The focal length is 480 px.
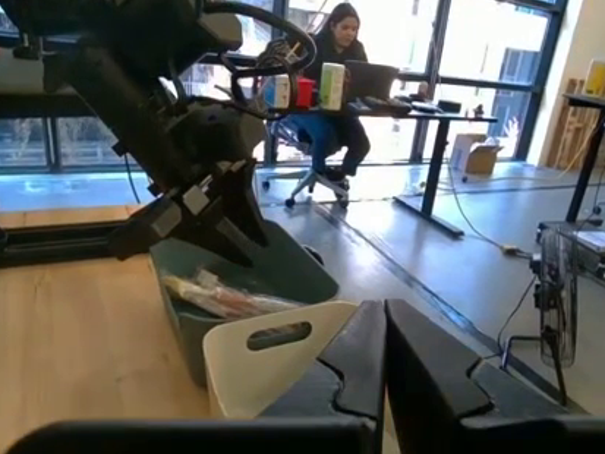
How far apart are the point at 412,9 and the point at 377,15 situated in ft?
1.145

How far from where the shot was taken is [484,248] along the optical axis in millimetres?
2943

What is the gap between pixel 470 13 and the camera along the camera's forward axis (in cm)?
414.1

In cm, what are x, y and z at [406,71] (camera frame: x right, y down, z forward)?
(91.5, -136.3, 408.0)

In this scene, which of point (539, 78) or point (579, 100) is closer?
point (579, 100)

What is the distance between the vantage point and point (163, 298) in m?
0.501

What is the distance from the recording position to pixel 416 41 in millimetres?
4010

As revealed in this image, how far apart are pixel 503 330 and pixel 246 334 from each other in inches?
78.59

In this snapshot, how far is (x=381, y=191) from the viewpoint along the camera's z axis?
372.1 centimetres

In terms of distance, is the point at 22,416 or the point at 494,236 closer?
the point at 22,416

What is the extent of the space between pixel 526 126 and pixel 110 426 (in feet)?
18.274

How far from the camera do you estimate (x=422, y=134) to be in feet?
14.241

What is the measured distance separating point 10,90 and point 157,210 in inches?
26.82

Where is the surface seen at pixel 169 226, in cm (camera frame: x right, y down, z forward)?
(-9.2, 0.0, 33.9)

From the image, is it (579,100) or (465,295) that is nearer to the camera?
(465,295)

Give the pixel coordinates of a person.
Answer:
[339,59]

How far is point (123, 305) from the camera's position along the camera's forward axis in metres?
0.517

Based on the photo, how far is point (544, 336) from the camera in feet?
5.237
